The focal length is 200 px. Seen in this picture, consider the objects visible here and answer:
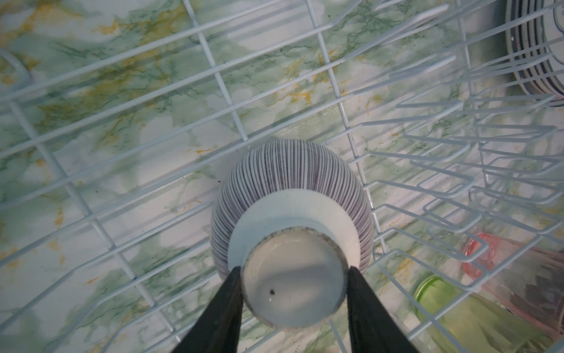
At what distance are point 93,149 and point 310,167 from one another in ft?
0.518

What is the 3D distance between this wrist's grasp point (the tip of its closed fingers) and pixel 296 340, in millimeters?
174

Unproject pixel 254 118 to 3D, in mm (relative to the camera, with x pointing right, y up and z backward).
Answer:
(-34, 36, -169)

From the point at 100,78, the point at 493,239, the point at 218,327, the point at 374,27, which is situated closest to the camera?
the point at 218,327

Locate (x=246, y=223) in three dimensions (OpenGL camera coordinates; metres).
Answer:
(-0.023, -0.028, -0.097)

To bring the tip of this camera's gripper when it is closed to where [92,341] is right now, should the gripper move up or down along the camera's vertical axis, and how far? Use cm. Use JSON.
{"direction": "down", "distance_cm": 8.2}

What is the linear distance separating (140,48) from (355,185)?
15.0cm

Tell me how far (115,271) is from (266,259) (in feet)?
0.502

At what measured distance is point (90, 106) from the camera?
13.8cm

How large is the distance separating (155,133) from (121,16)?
75 mm

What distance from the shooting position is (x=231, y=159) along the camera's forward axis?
6.65 inches

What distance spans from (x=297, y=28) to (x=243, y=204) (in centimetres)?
14.6

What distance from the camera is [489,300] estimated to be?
0.689 ft

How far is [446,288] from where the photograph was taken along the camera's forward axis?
0.812 ft

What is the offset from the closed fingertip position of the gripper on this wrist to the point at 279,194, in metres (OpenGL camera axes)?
(-0.007, 0.036, -0.006)

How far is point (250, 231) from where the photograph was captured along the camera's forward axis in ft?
0.311

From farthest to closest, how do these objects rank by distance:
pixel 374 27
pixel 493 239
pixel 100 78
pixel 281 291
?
pixel 493 239 → pixel 374 27 → pixel 100 78 → pixel 281 291

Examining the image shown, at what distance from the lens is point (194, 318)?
179 mm

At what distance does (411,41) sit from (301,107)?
132mm

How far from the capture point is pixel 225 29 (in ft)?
0.506

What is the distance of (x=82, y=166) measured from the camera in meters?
0.142

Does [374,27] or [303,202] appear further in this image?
[374,27]

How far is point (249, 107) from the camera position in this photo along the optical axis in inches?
6.57

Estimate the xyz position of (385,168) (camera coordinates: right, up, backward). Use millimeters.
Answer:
(98, -6, -213)

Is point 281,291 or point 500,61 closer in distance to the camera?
point 281,291

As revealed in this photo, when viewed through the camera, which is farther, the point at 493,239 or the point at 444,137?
the point at 493,239

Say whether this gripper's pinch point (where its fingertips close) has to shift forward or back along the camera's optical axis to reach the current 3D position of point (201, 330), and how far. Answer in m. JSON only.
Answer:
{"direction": "back", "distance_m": 0.035}
